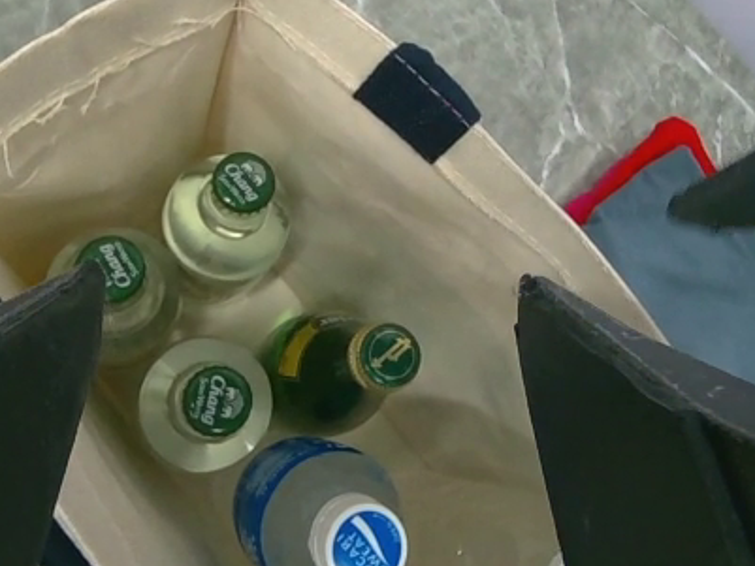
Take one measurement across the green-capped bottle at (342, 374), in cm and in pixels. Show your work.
Actual size ≈ 5.6 cm
Endpoints: (342, 316), (342, 429)
Apparent size = 429 - 316 = 113 px
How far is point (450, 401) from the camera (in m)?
0.400
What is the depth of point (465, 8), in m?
0.576
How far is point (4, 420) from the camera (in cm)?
10.7
